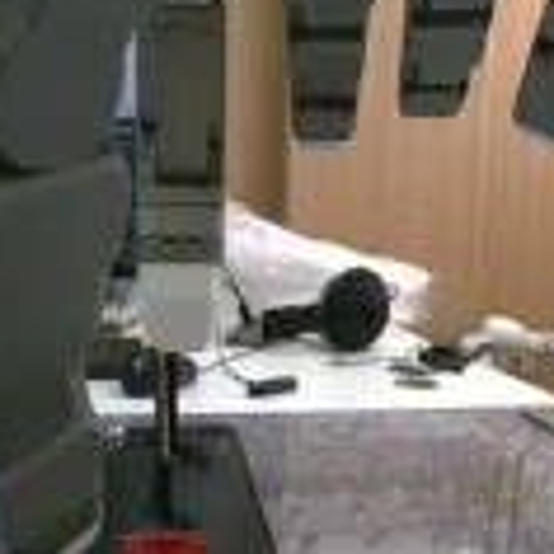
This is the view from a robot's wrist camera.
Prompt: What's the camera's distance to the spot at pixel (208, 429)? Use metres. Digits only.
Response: 0.313

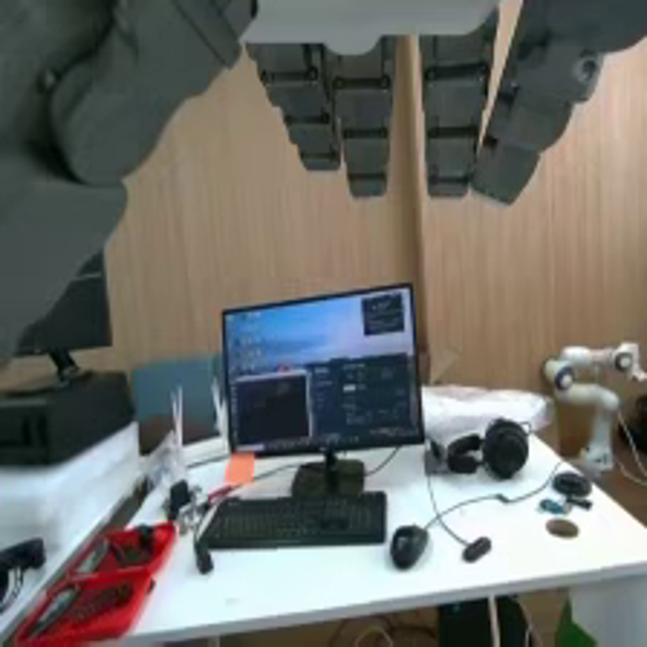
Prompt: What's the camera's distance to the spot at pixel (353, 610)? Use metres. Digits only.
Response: 0.715

